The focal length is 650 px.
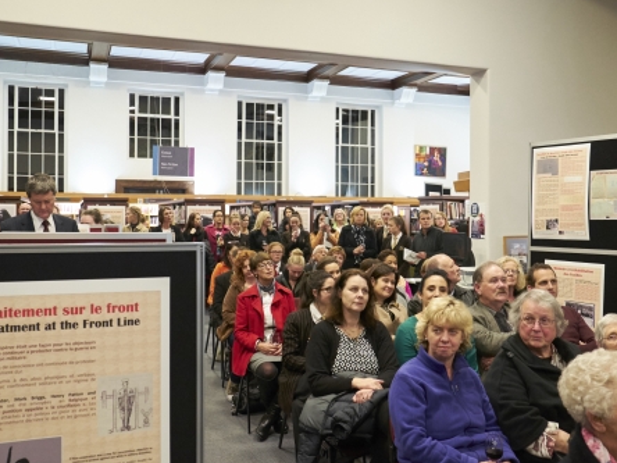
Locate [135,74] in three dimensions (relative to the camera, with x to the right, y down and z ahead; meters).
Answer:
(-3.93, -3.57, 14.86)

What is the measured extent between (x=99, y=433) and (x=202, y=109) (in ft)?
48.2

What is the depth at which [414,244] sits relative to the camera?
725cm

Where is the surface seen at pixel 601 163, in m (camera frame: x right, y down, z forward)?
(2.22, -0.52, 4.91)

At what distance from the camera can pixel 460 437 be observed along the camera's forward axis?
2701mm

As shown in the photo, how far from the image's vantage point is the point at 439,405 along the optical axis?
2.75m

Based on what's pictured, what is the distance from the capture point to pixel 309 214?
42.1ft

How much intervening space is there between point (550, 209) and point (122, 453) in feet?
15.6

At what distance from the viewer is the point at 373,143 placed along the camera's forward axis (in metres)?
17.2

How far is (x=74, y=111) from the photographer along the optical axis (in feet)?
47.8

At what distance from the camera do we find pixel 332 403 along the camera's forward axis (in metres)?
3.44

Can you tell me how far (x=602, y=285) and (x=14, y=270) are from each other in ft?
15.0

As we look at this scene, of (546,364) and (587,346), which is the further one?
(587,346)

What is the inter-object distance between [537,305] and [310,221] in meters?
9.89

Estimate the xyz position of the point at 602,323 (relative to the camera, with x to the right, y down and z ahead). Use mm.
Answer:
(1535, 479, 3400)

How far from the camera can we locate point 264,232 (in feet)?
28.7

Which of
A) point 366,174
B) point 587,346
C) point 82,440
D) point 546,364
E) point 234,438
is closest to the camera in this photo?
point 82,440

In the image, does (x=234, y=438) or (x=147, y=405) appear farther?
(x=234, y=438)

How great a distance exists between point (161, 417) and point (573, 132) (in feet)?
22.2

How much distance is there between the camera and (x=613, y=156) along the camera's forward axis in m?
4.83

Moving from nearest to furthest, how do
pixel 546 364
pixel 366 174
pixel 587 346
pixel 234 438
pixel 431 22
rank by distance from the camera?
pixel 546 364 → pixel 587 346 → pixel 234 438 → pixel 431 22 → pixel 366 174

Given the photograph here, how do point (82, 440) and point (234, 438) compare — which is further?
point (234, 438)

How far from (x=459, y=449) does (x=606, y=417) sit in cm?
93
